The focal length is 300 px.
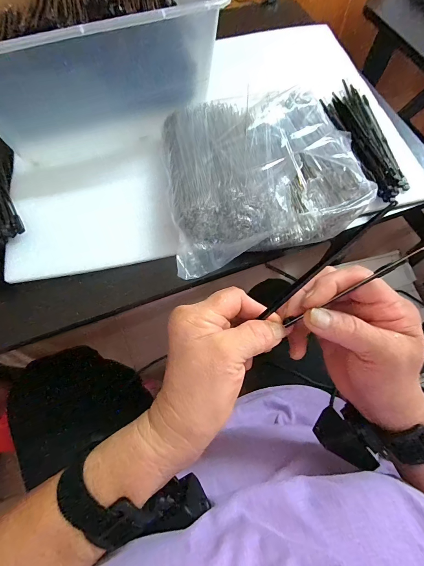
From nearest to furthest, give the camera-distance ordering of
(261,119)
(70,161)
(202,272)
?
(202,272)
(261,119)
(70,161)

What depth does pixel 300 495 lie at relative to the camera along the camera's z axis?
0.716 ft

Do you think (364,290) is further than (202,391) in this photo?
Yes

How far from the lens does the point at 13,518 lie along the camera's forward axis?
0.197 metres

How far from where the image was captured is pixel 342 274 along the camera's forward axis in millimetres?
220

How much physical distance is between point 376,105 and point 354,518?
491mm

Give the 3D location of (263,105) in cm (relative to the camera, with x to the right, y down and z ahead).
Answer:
(6.3, -21.6, 36.7)

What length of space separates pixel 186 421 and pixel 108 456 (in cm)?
5.9

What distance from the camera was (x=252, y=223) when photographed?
31.2 cm

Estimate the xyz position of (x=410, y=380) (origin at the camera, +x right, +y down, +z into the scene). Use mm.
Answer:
(148, 73, 221)

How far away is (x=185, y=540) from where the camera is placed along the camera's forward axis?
19.9 centimetres

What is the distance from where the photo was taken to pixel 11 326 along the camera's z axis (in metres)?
0.309

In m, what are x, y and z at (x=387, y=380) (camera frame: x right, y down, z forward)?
(0.124, 0.068, 0.210)

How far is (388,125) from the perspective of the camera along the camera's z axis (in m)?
0.418

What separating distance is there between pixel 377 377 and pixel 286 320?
7.5 cm

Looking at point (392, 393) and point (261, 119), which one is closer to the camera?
point (392, 393)

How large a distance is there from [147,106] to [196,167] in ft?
0.453

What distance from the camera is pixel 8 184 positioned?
370mm

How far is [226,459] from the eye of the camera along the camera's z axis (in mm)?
304

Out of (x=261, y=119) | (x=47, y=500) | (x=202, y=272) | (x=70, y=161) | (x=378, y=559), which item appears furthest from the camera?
(x=70, y=161)

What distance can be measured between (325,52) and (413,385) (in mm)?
525

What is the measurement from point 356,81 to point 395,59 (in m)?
0.210
